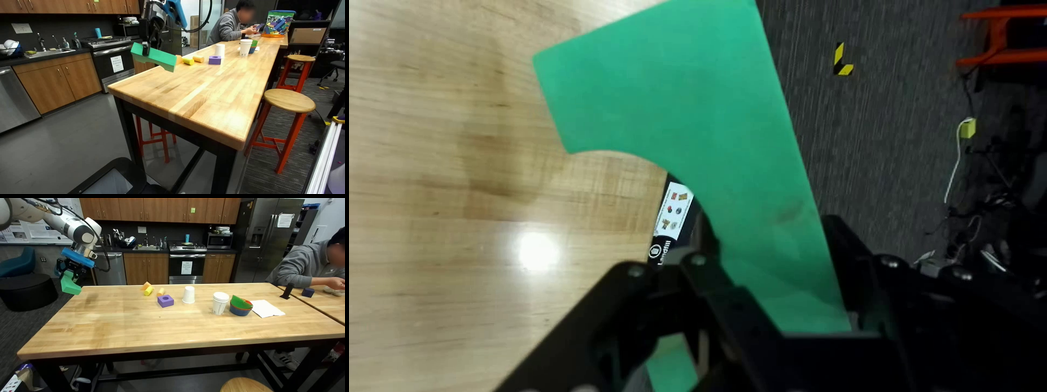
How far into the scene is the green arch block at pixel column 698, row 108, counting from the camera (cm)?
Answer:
13.5
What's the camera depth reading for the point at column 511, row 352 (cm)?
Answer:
26.8
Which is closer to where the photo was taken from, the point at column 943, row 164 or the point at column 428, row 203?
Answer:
point at column 428, row 203
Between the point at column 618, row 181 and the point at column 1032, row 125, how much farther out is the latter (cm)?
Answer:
376.6
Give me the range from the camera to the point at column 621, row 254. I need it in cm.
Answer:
30.0
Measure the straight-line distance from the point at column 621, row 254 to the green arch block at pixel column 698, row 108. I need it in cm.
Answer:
18.9
